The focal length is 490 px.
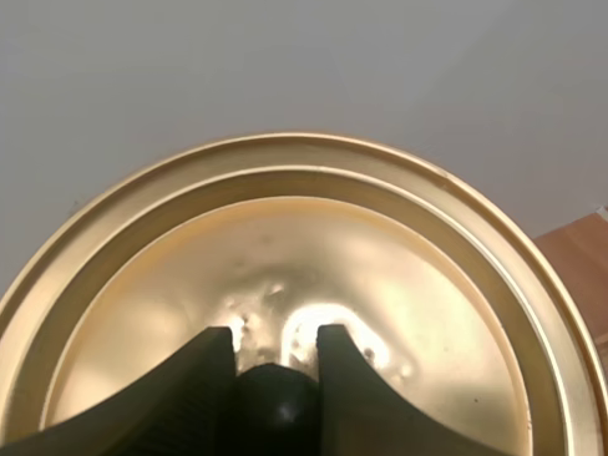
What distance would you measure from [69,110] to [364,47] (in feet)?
0.642

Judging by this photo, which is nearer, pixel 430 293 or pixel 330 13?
pixel 430 293

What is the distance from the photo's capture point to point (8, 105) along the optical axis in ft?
0.939

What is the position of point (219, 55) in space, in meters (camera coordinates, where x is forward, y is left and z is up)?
(0.309, 0.052, 0.108)

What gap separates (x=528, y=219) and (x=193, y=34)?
0.441m

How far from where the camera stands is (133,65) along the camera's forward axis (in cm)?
29.6

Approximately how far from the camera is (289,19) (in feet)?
1.013

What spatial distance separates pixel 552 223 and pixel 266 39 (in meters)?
0.447

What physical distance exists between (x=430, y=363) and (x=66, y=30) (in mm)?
256

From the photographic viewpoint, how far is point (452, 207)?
0.154 m

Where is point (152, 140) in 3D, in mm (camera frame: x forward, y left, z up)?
(332, 101, 59)

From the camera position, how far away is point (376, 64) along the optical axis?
13.88 inches

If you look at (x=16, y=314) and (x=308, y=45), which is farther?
(x=308, y=45)

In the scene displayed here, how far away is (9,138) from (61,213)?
0.209 feet

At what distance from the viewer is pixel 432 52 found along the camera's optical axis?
14.27 inches

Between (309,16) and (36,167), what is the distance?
19.8 centimetres

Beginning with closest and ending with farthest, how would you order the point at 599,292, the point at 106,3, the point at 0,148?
1. the point at 106,3
2. the point at 0,148
3. the point at 599,292

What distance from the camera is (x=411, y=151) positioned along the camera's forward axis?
42.4cm

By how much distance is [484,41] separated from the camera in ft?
1.220

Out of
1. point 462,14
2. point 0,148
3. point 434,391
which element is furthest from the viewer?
point 462,14

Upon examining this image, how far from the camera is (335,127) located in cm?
37.8

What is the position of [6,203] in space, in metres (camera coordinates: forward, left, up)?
(0.326, 0.193, 0.016)

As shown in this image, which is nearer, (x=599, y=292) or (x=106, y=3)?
(x=106, y=3)
